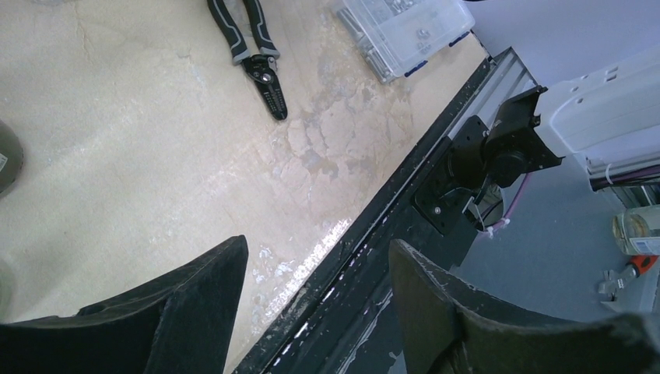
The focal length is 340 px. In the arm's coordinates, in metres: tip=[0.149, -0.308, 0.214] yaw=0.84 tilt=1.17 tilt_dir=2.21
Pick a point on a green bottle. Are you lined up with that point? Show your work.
Green bottle: at (10, 146)
Where the gripper would land if it went straight down: (235, 266)
Error right in the picture: about -0.174 m
Error up in the picture: about 0.077 m
Picture right, in the arm's axes = (cos(yaw), sin(yaw)) = (cos(0.84), sin(0.84)) = (0.667, 0.745)
Picture up, in the arm's axes = (-sin(yaw), cos(yaw)) = (-0.745, 0.667)
Move = error right * picture right + error up * picture up = -0.174 * (0.667, 0.745) + 0.077 * (-0.745, 0.667) = (-0.173, -0.078) m
Target = tip + move = (0.149, -0.308) + (-0.173, -0.078) = (-0.024, -0.386) m
Distance to move = sqrt((-0.173)^2 + (-0.078)^2) = 0.190 m
Lined up (within 0.02 m)? 0.190 >= 0.02, so no
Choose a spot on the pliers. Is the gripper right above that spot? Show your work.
Pliers: at (260, 66)
Where the gripper would land if it went straight down: (235, 266)
Error right in the picture: about 0.005 m
Error up in the picture: about 0.216 m
Picture right, in the arm's axes = (cos(yaw), sin(yaw)) = (cos(0.84), sin(0.84)) = (0.667, 0.745)
Picture up, in the arm's axes = (-sin(yaw), cos(yaw)) = (-0.745, 0.667)
Move = error right * picture right + error up * picture up = 0.005 * (0.667, 0.745) + 0.216 * (-0.745, 0.667) = (-0.158, 0.148) m
Target = tip + move = (0.149, -0.308) + (-0.158, 0.148) = (-0.009, -0.160) m
Distance to move = sqrt((-0.158)^2 + 0.148^2) = 0.216 m
Lined up (within 0.02 m)? 0.216 >= 0.02, so no
